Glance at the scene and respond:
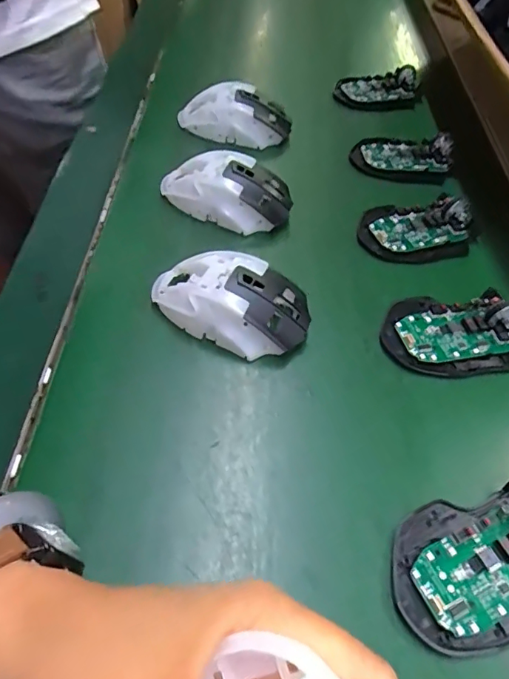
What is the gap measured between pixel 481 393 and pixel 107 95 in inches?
17.89

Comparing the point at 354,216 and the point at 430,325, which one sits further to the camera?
the point at 354,216

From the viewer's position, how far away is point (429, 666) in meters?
0.24

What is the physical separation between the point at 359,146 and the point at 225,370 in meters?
0.31

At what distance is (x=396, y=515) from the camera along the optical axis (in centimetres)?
28.1

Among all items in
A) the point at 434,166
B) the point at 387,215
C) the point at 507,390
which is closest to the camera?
the point at 507,390

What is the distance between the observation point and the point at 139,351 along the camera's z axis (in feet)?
1.14

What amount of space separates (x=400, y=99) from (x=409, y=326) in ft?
1.15

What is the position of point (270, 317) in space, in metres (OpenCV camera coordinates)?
(0.011, -0.015, 0.333)

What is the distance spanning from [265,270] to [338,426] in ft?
0.40

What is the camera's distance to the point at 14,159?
588 millimetres

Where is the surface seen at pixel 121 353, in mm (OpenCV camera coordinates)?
(-94, 10, 346)

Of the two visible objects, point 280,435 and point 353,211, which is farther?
point 353,211

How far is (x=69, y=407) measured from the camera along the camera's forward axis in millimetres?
318

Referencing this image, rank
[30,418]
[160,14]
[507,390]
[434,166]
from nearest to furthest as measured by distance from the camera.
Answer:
[30,418], [507,390], [434,166], [160,14]

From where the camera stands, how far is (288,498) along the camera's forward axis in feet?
0.92

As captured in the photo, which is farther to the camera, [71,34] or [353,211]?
[71,34]

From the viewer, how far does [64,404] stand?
31.8 cm

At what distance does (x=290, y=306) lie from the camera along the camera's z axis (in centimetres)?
34.3

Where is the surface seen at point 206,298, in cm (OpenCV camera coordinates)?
(-3.2, -2.8, 33.2)

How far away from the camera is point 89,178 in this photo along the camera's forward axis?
1.366 feet

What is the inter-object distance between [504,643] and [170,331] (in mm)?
268

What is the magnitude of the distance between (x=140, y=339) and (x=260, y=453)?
4.83 inches
